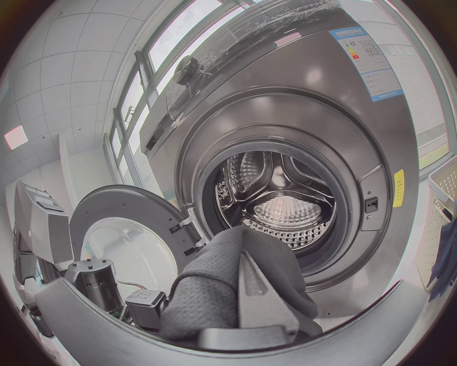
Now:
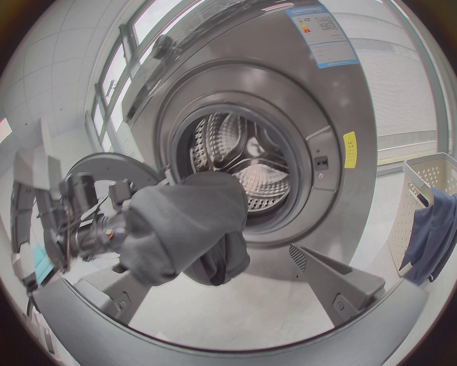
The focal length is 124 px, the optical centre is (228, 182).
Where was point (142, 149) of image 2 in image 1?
[161, 182]
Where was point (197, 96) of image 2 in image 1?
[230, 130]
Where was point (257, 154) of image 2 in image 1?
[283, 184]
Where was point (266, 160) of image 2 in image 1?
[294, 191]
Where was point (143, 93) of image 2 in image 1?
[165, 123]
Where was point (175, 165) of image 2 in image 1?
[200, 203]
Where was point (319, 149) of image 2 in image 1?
[370, 190]
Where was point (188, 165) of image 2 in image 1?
[213, 202]
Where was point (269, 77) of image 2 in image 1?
[316, 109]
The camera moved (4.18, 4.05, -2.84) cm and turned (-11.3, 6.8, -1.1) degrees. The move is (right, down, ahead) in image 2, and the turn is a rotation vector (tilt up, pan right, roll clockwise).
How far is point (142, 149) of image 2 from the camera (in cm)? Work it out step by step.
In image 1: (161, 182)
Lens distortion: too large to triangulate
Estimated depth ≈ 35.9 cm
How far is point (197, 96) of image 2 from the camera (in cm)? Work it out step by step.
In image 1: (230, 130)
Lens distortion: too large to triangulate
Estimated depth ≈ 20.5 cm
